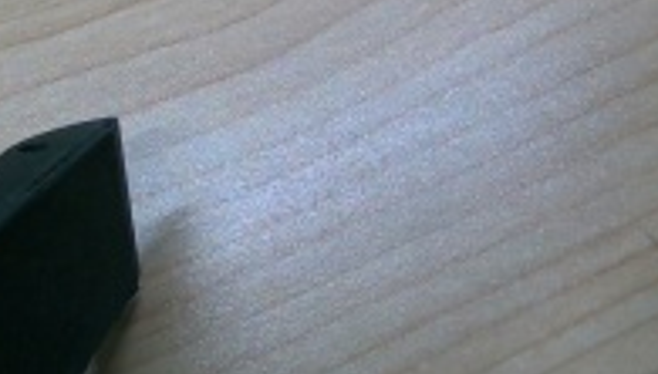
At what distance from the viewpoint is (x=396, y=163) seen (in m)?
0.104

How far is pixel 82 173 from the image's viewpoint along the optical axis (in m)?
0.079

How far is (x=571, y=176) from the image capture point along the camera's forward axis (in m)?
0.101

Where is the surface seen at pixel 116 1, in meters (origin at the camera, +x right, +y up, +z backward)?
(-0.034, 0.030, -0.118)

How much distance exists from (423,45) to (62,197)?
0.058 metres

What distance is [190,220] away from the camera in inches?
4.06

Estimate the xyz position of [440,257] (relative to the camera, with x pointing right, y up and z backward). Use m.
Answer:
(0.015, -0.009, -0.098)

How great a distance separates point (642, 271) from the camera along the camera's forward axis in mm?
95

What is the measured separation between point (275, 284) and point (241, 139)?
2.2cm

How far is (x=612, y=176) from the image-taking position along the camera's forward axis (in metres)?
0.100

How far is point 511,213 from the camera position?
100mm

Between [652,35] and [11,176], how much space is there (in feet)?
0.298

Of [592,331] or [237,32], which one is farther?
[237,32]

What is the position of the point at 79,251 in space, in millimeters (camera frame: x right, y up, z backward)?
(-26, -6, -79)

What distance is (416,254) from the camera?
99 mm

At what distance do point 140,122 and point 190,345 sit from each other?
0.033m

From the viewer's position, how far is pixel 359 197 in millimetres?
103

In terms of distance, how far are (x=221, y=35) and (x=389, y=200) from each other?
1.49 inches

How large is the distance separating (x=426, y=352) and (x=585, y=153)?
36 mm
